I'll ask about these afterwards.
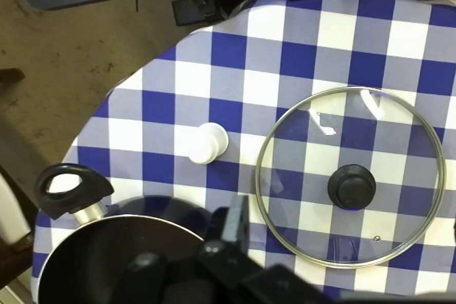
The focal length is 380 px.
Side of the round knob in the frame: right.
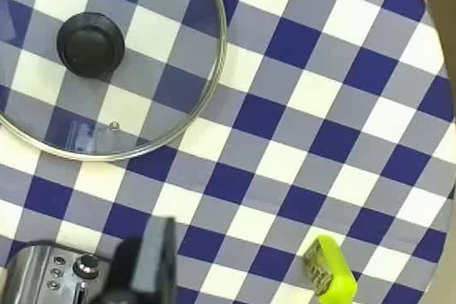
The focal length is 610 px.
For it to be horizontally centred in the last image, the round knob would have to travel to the right.
